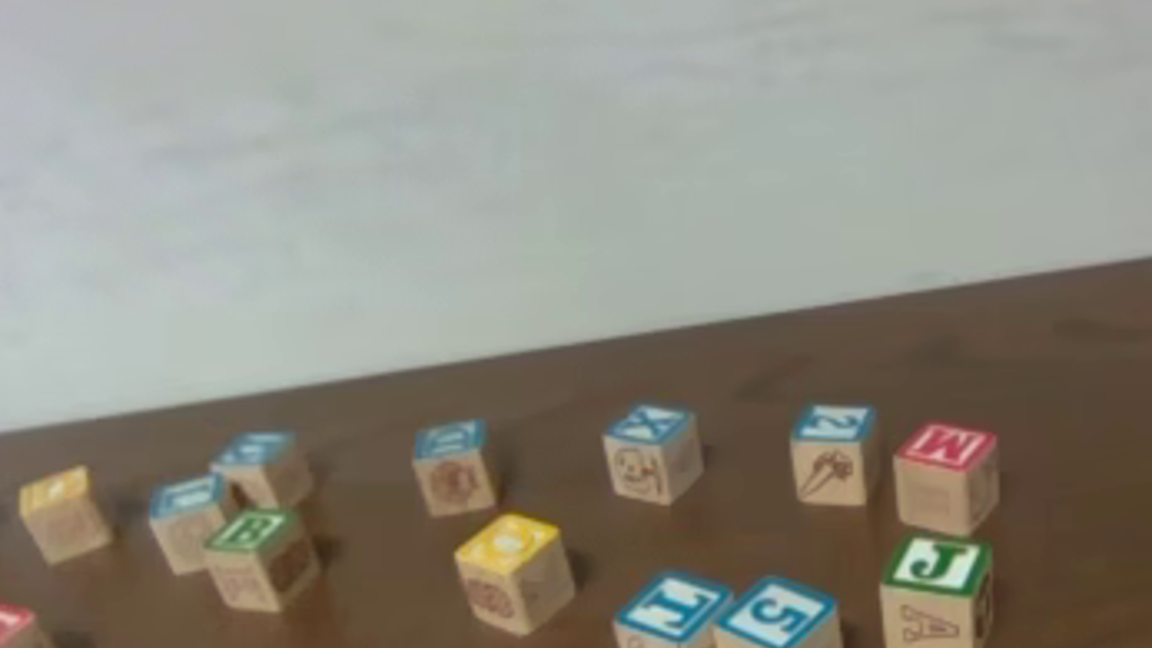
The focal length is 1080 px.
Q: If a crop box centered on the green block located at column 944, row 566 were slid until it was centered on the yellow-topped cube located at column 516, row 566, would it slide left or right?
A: left
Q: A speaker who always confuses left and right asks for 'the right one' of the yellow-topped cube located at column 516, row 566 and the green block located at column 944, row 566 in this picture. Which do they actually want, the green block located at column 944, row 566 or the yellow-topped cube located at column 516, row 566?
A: the yellow-topped cube
